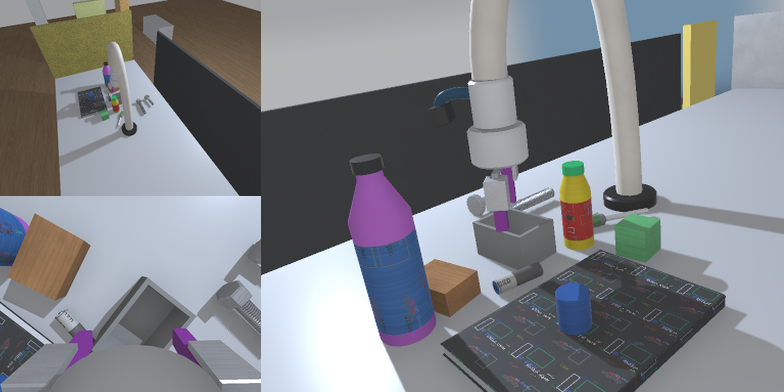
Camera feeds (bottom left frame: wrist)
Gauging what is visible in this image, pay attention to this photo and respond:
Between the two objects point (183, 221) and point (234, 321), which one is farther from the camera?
point (234, 321)

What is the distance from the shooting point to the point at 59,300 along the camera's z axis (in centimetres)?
19.8

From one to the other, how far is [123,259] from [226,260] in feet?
0.458

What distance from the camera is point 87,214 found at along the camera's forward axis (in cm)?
18.3

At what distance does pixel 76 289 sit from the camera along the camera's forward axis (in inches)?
7.75

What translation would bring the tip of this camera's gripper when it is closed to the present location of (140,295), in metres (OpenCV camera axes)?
(0.012, -0.039, 0.059)

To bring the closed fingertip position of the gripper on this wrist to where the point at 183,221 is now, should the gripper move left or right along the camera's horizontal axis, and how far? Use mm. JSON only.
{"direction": "right", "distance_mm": 65}

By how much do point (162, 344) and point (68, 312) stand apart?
0.123 metres

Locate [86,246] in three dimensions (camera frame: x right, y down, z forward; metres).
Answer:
(-0.052, -0.057, 0.176)

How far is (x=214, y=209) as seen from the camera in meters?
0.188

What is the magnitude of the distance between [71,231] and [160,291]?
135 millimetres

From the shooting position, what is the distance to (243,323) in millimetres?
212

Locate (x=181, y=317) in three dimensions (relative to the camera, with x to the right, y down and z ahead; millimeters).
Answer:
(59, 27, 169)

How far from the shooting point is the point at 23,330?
0.617ft

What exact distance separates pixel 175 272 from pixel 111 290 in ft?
0.297

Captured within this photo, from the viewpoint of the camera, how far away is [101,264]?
0.633 feet

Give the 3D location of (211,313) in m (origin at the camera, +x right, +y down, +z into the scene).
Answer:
(0.115, 0.028, 0.208)

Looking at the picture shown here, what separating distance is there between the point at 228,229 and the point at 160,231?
9.0 centimetres

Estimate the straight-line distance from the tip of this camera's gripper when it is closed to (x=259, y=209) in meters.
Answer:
0.228

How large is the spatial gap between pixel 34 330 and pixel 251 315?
28.6cm

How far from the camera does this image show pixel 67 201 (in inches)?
7.10

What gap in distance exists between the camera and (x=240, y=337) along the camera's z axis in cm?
21.5

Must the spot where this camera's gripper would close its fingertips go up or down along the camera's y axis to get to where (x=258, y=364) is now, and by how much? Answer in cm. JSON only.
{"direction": "down", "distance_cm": 6.6}

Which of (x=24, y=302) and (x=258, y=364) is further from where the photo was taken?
(x=258, y=364)
